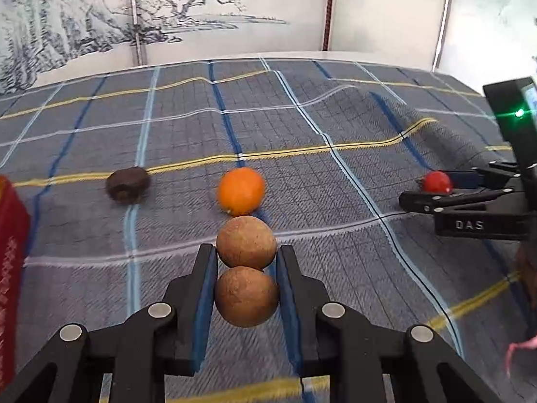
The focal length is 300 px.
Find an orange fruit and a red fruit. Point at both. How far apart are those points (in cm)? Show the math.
Orange fruit: at (242, 186), depth ≈ 23.0 cm
Red fruit: at (436, 182), depth ≈ 24.4 cm
Gap in the image plane ≈ 18.4 cm
Depth gap = 24.4 − 23.0 = 1.4 cm
Total distance = √(gap in the image plane² + depth gap²) = √(18.4² + 1.4²) = 18.5 cm
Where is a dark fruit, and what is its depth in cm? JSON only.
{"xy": [127, 184], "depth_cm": 23.5}
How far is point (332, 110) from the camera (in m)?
0.38
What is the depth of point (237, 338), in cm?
16.0
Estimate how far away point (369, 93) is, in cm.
36.6
